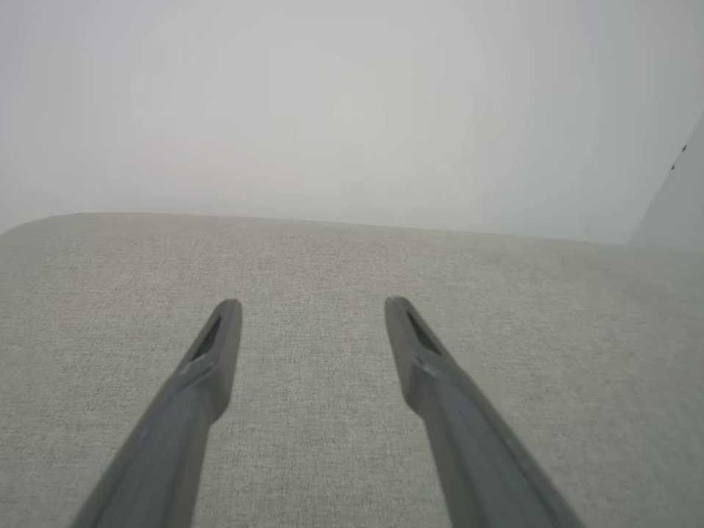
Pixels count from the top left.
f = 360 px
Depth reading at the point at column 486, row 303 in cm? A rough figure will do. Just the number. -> 33
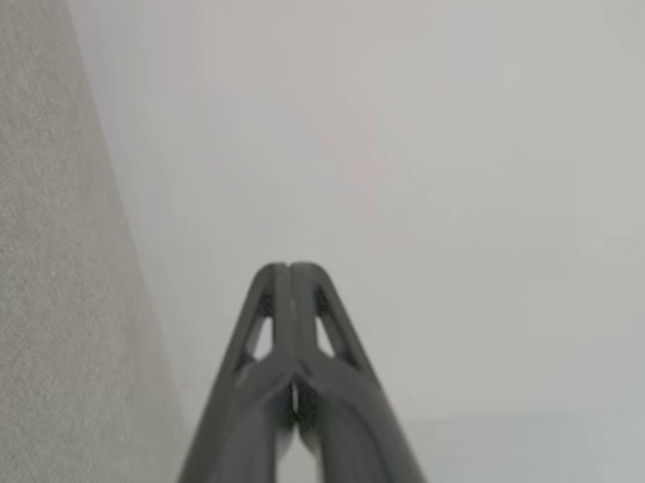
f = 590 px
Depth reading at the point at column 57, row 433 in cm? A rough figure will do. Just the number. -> 30
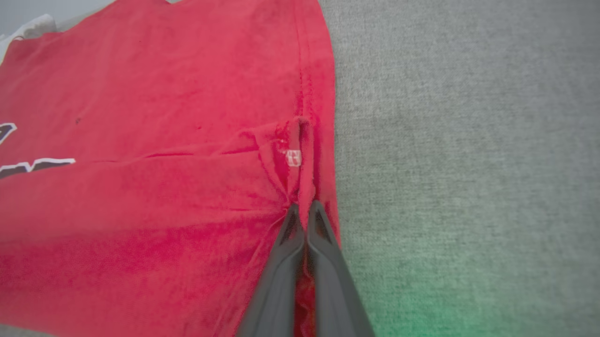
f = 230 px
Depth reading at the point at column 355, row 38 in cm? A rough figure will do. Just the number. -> 14
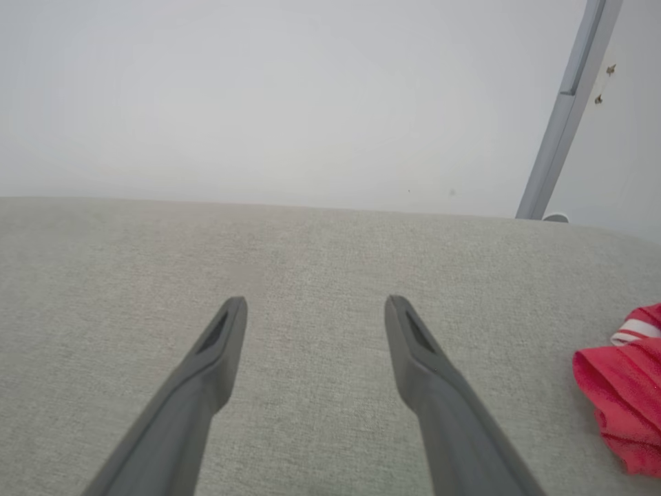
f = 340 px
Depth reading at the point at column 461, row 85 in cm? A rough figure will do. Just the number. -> 47
